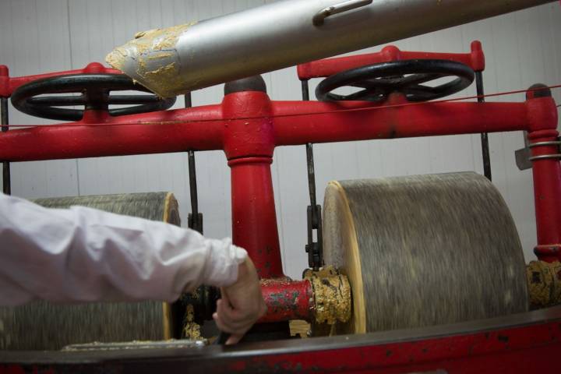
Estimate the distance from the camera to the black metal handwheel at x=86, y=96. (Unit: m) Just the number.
2.12

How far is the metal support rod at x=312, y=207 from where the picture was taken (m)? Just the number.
2.31

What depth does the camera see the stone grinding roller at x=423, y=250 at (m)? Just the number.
1.84

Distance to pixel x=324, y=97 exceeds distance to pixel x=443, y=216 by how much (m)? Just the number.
0.35

